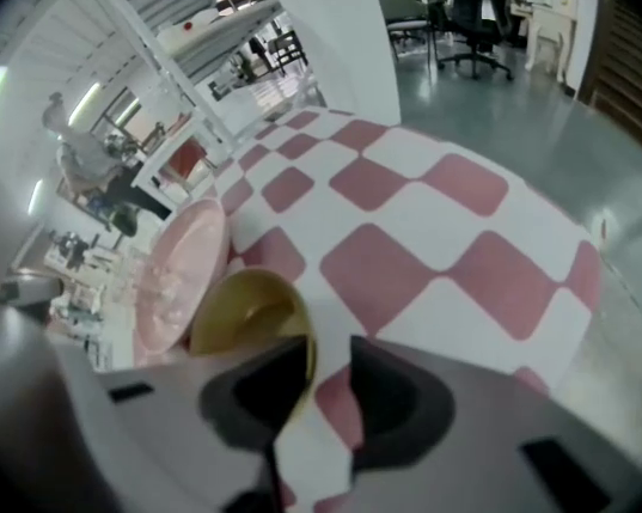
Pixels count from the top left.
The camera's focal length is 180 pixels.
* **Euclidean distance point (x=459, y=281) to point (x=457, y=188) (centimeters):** 10
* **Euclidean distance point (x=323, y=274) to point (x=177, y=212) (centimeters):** 45
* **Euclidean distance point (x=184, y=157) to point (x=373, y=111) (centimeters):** 206
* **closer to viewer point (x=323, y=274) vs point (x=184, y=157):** point (x=323, y=274)
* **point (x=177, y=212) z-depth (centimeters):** 39
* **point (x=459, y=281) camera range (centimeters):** 12
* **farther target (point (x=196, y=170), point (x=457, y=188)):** point (x=196, y=170)
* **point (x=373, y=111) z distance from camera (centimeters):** 59
